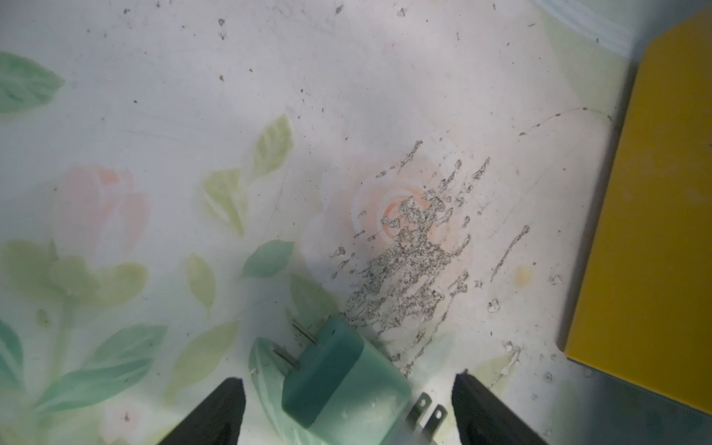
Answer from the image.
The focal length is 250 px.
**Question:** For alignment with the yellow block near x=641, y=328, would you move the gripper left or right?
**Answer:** right

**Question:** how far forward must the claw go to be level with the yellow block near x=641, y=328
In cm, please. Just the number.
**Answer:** 2.9

